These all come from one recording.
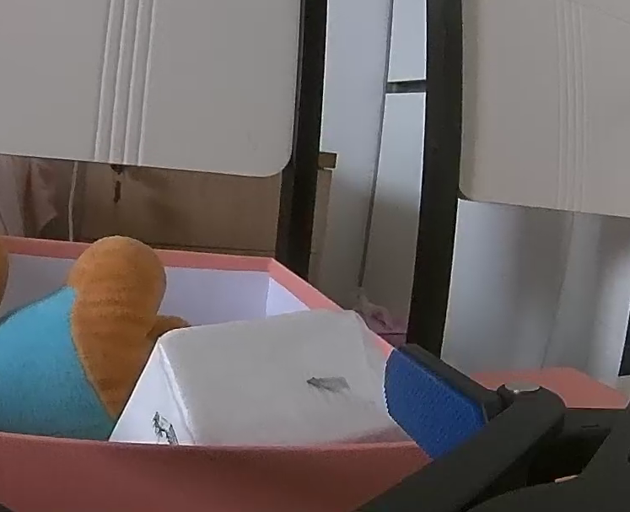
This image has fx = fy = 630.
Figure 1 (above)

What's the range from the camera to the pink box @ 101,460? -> I'd say 16 centimetres.
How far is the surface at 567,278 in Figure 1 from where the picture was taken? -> 89 centimetres or so.
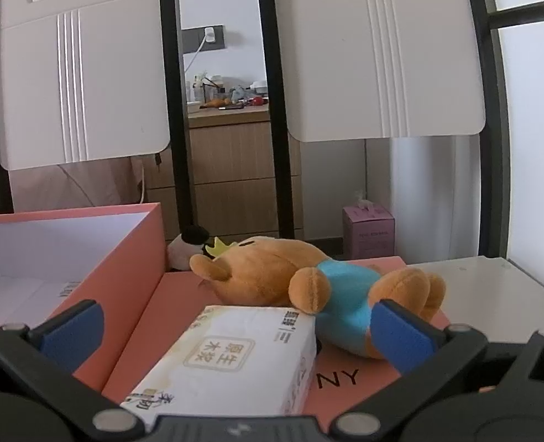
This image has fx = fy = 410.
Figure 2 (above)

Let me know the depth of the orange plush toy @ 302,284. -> The depth is 28 centimetres.
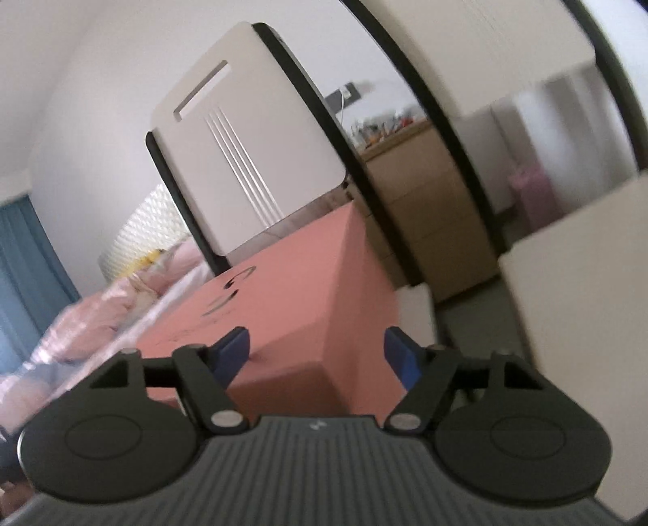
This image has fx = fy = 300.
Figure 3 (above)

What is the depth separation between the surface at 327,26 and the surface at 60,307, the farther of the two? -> It's 112 centimetres farther away.
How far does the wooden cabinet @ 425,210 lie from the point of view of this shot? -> 85 centimetres, roughly.
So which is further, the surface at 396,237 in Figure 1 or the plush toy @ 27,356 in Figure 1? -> The surface at 396,237 in Figure 1 is further.
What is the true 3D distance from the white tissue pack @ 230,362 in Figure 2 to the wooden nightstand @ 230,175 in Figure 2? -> Roughly 83 centimetres.
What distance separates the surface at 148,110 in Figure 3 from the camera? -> I'd say 137 centimetres.
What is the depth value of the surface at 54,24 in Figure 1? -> Maybe 46 centimetres.
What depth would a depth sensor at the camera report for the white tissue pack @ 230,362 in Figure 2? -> 23 centimetres from the camera.
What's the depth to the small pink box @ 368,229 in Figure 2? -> That's 121 centimetres.
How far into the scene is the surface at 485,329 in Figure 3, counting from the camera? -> Roughly 76 centimetres.
